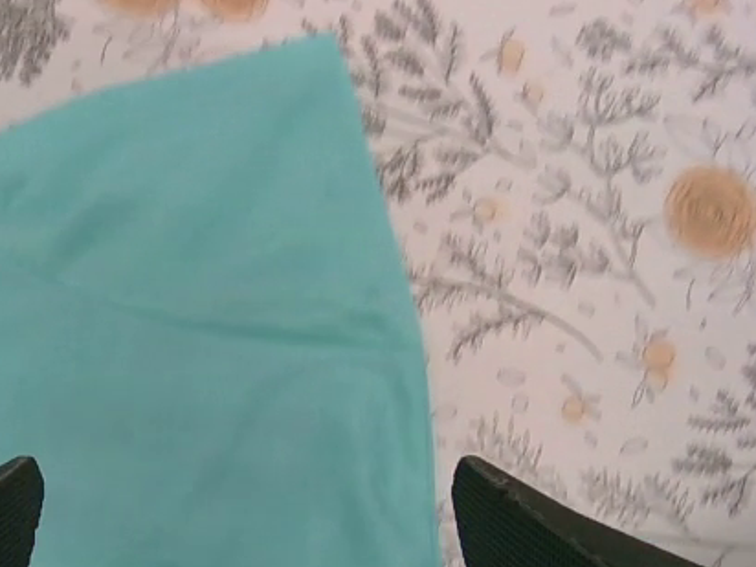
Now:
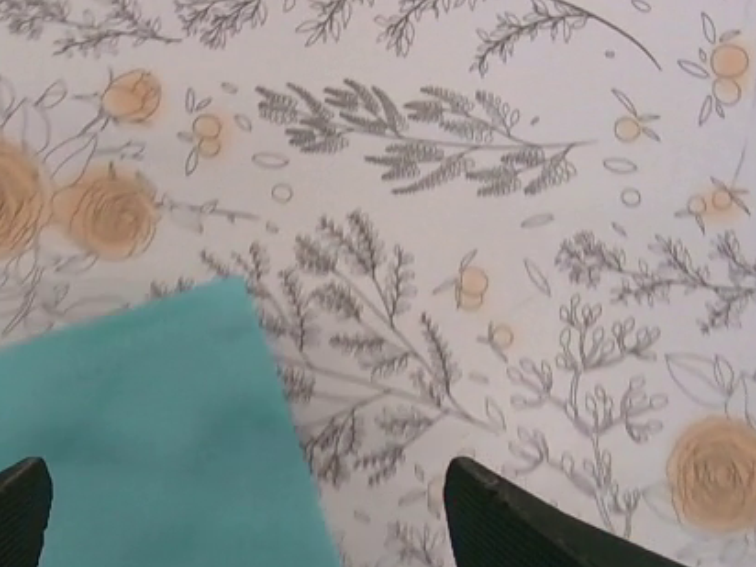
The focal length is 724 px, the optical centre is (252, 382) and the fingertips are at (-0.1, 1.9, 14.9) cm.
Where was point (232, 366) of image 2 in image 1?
[322, 105]
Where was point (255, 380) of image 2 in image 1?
[341, 117]
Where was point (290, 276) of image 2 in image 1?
[369, 41]
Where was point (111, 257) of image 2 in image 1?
[233, 20]
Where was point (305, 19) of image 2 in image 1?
out of view
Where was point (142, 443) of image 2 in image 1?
[249, 159]
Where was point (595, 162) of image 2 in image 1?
out of view
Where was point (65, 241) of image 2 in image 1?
[198, 6]
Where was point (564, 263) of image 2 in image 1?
[583, 42]
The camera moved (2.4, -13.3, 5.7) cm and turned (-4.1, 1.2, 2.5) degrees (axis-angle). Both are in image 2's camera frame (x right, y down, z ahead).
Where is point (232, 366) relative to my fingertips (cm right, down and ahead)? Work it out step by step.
Same point in image 1: (322, 105)
Lens distortion: small
Without the rotation = (322, 105) rotated by (4.1, -1.2, -2.5) degrees = (295, 42)
Disparity in y = 42 − 366 = -324 px
Pixels from centre = 42 − 382 = -340 px
Depth = (focal length × move down − pixels from centre × move ahead) / disparity = (724 × (-13.3) − (-340) × 5.7) / (-324) = (-9629.2 − (-1938)) / (-324) = -7691.2 / (-324) = 23.7 cm
Right of the camera = (x − centre x) × depth / focal length = (232 − 252) × 23.7 / 724 = -0.7 cm
Down from the camera = (y − centre y) × depth / focal length = (366 − 382) × 23.7 / 724 = -0.5 cm
Offset = (right, down, depth) − fingertips = (-0.7, -0.5, 23.7) − (-0.1, 1.9, 14.9) = (-0.6, -2.4, 8.8) cm
Would the fingertips close on that exact spot? no
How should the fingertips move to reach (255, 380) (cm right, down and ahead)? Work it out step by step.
Same point in image 1: (341, 117)
Lens distortion: small
Without the rotation = (341, 117) rotated by (4.1, -1.2, -2.5) degrees = (315, 54)
Disparity in y = 54 − 380 = -326 px
Pixels from centre = 54 − 382 = -328 px
Depth = (focal length × move down − pixels from centre × move ahead) / disparity = (724 × (-13.3) − (-328) × 5.7) / (-326) = (-9629.2 − (-1869.6)) / (-326) = -7759.6 / (-326) = 23.8 cm
Right of the camera = (x − centre x) × depth / focal length = (255 − 252) × 23.8 / 724 = 0.1 cm
Down from the camera = (y − centre y) × depth / focal length = (380 − 382) × 23.8 / 724 = -0.1 cm
Offset = (right, down, depth) − fingertips = (0.1, -0.1, 23.8) − (-0.1, 1.9, 14.9) = (0.2, -2.0, 8.9) cm
Would the fingertips close on that exact spot? no
